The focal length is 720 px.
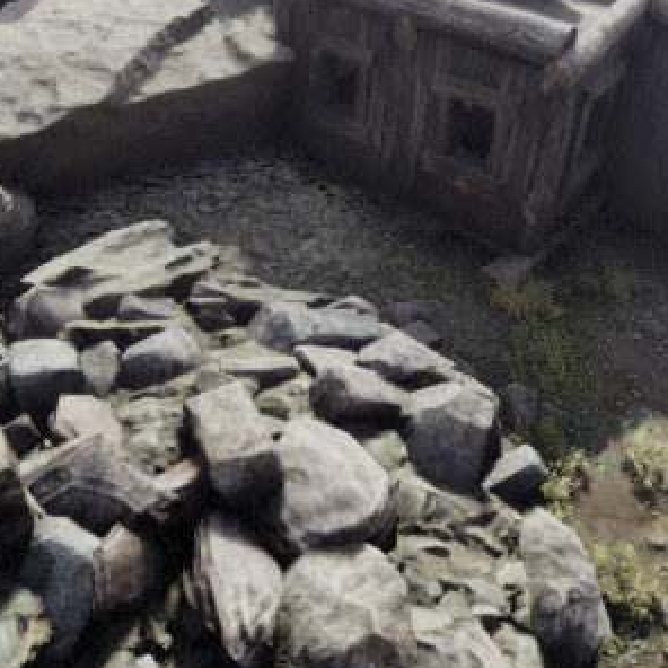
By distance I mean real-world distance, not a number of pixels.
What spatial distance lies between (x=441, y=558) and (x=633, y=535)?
2.15 meters

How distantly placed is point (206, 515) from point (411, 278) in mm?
5088

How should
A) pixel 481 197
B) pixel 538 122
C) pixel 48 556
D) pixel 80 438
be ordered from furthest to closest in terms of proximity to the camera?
pixel 481 197, pixel 538 122, pixel 80 438, pixel 48 556

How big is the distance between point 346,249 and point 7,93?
4.64 m

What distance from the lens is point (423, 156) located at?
10249 mm

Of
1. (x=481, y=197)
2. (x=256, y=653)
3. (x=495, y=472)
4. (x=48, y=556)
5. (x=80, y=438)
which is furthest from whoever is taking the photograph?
(x=481, y=197)

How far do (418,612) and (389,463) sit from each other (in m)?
1.23

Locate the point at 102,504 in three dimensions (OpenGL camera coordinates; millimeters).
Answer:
(-1627, -1199, -5328)

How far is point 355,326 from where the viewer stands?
7801 millimetres

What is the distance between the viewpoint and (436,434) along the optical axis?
630cm

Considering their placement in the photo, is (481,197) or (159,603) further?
(481,197)

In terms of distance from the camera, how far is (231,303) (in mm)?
7992

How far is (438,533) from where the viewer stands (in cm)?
592

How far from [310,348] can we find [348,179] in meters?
5.07

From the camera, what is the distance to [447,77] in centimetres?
941

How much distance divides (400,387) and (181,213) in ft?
15.8

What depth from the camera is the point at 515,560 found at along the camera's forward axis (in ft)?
20.0

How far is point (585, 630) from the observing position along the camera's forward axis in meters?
5.49

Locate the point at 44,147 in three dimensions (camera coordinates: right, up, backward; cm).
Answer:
(-356, 233, -910)

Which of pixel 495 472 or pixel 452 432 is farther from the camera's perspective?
pixel 495 472

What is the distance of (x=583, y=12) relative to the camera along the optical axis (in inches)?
370

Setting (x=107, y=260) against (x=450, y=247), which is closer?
(x=107, y=260)

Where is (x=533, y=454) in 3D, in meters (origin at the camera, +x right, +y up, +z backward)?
(1.89, -1.12, -6.71)
